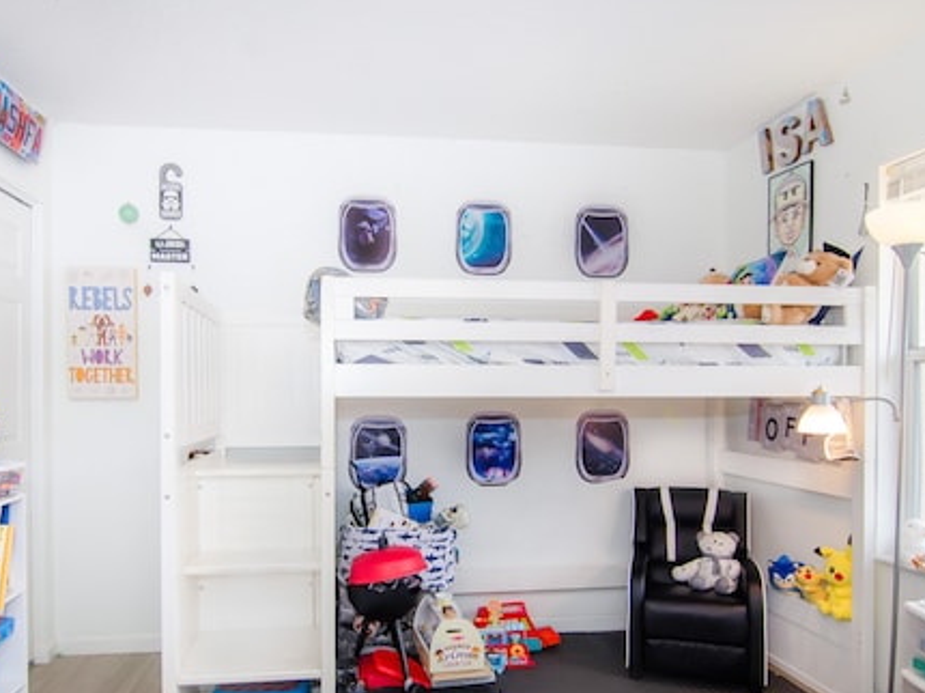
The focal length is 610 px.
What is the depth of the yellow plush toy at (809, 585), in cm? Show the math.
Edges: (807, 564), (811, 604)
Physical span ≈ 16.5 cm
Span in pixels = √((811 − 807)² + (604 − 564)²) = 40 px
Depth = focal length × physical span / span in pixels = 610 × 16.5 / 40 = 251.6 cm
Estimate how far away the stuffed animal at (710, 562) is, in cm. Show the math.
Edges: (671, 570), (742, 570)
Physical span ≈ 31.2 cm
Span in pixels = 742 − 671 = 71 px
Depth = focal length × physical span / span in pixels = 610 × 31.2 / 71 = 268.1 cm
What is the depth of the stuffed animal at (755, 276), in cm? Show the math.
Edges: (778, 250), (749, 318)
Physical span ≈ 31.9 cm
Span in pixels = √((778 − 749)² + (318 − 250)²) = 74 px
Depth = focal length × physical span / span in pixels = 610 × 31.9 / 74 = 263.0 cm
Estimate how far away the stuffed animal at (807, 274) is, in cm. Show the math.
Edges: (837, 248), (774, 325)
Physical span ≈ 38.2 cm
Span in pixels = √((837 − 774)² + (325 − 248)²) = 99 px
Depth = focal length × physical span / span in pixels = 610 × 38.2 / 99 = 235.4 cm
